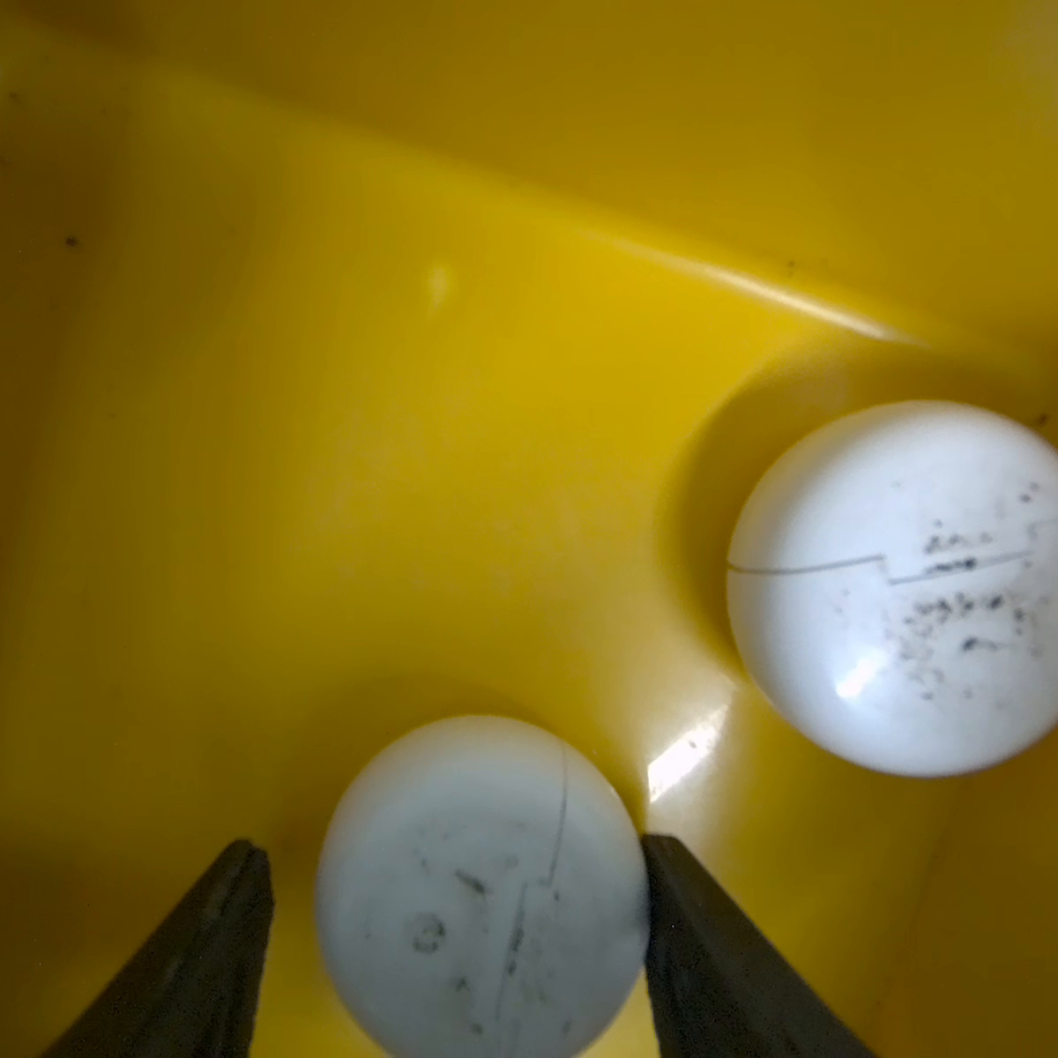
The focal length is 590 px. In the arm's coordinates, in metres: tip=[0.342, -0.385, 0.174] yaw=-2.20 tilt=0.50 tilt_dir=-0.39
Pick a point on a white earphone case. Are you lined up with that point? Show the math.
White earphone case: at (478, 898)
Going straight down, the gripper lands at: (452, 860)
Error right in the image ≈ 0.006 m
Error up in the image ≈ 0.004 m
Image right, in the arm's axes = (cos(yaw), sin(yaw)) = (cos(-2.20), sin(-2.20)) = (-0.589, -0.808)
Image up, in the arm's axes = (-sin(yaw), cos(yaw)) = (0.808, -0.589)
Move = error right × image right + error up × image up = 0.006 × (-0.589, -0.808) + 0.004 × (0.808, -0.589) = (0.000, -0.007) m
New position = tip + move = (0.342, -0.385) + (0.000, -0.007) = (0.342, -0.392) m
Length of the move = √(0.000² + (-0.007)²) = 0.007 m
Lined up (within 0.02 m)? 0.007 < 0.02, so yes
